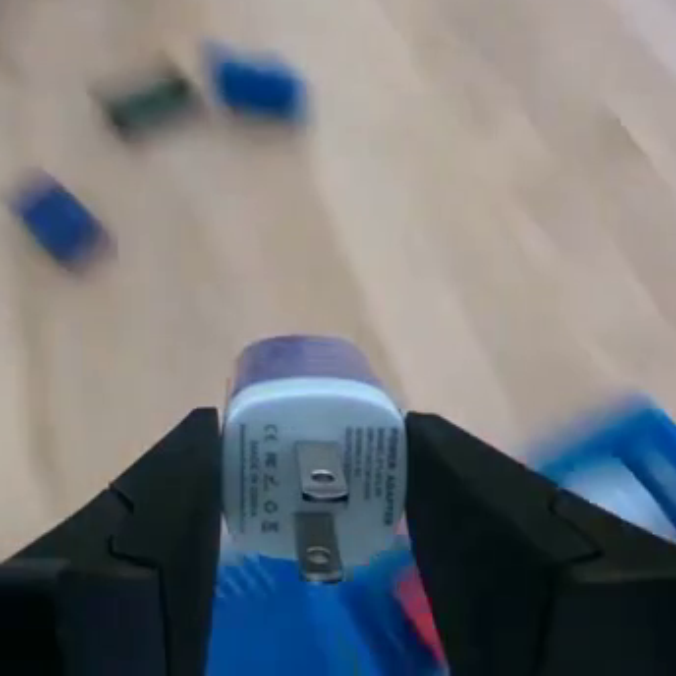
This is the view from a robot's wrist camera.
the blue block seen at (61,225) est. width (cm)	4
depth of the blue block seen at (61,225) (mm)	388
